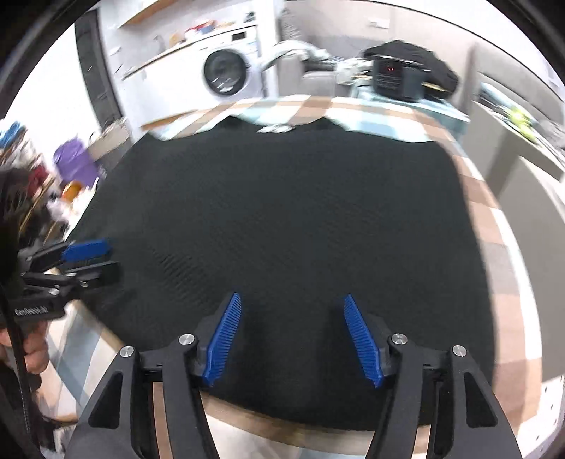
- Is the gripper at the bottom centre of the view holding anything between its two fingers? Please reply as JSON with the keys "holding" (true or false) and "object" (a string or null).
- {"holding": false, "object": null}
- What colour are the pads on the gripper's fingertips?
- The fingertip pads are bright blue.
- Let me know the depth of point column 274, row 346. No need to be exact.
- 11 cm
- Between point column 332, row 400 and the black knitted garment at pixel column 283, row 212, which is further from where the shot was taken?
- the black knitted garment at pixel column 283, row 212
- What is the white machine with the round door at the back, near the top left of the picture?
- It is a front-loading washing machine.
